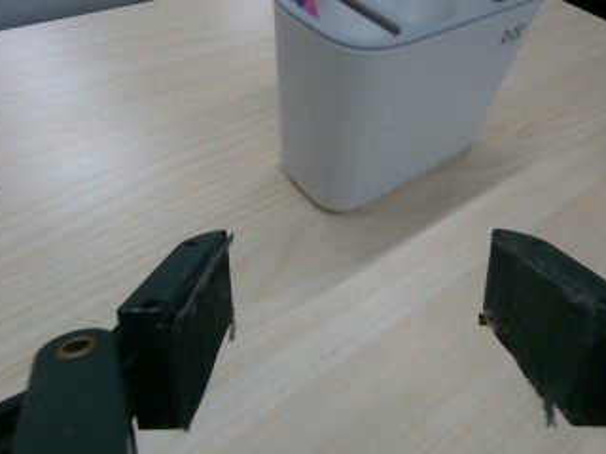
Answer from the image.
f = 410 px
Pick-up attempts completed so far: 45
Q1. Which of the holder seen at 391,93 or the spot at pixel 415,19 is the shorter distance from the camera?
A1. the holder seen at 391,93

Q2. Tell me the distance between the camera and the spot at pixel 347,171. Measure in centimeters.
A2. 22.9 centimetres

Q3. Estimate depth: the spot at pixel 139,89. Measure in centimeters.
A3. 33.1 centimetres

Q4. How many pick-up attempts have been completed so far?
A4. So far, 45 pick-up attempts have been completed.

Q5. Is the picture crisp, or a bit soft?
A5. It's a bit soft and grainy, though the main shapes are still easy to make out.

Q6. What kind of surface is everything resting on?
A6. A light wood-grain tabletop

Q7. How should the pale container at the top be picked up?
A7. Grip it firmly by its sides and keep it upright so nothing inside spills out.

